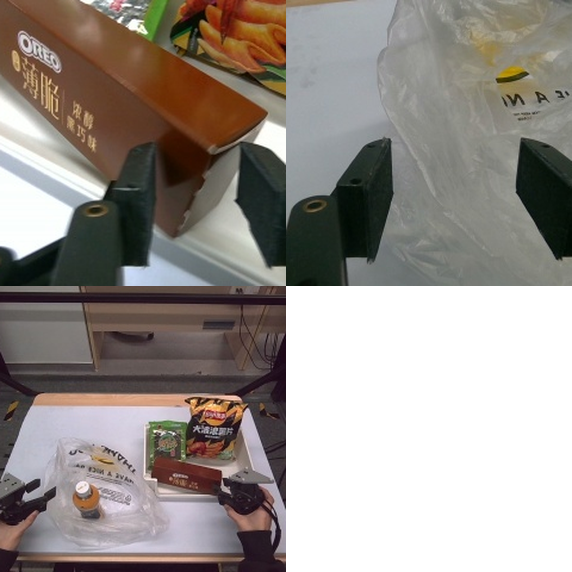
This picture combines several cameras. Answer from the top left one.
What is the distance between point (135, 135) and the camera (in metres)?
0.106

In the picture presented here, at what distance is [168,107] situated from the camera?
93 millimetres

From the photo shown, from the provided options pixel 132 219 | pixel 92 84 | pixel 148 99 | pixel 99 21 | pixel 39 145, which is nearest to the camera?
pixel 132 219

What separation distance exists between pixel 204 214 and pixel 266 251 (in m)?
0.062

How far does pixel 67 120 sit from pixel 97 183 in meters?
0.040

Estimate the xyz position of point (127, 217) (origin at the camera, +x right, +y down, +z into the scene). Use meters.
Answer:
(-0.004, 0.019, 0.073)

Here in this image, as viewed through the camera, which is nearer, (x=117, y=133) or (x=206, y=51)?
(x=117, y=133)

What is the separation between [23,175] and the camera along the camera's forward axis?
6.84 inches

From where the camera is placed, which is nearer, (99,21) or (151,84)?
(151,84)

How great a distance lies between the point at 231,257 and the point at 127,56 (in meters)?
0.099

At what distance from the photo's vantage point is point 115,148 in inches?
4.96

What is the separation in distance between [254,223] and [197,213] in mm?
33

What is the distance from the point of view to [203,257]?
0.123 metres

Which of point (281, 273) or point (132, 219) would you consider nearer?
point (132, 219)

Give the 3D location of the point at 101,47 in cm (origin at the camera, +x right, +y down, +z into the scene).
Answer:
(-1.8, -4.1, 12.3)

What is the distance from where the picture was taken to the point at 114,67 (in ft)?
0.352

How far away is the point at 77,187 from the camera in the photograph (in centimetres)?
14.0

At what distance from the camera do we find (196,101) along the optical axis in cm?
9.8

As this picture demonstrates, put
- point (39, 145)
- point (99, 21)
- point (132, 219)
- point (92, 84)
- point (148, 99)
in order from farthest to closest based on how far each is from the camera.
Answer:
1. point (39, 145)
2. point (99, 21)
3. point (92, 84)
4. point (148, 99)
5. point (132, 219)

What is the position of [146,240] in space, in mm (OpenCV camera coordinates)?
(1, 26, 75)

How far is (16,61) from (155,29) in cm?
9.2

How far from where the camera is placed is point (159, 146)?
3.81 inches
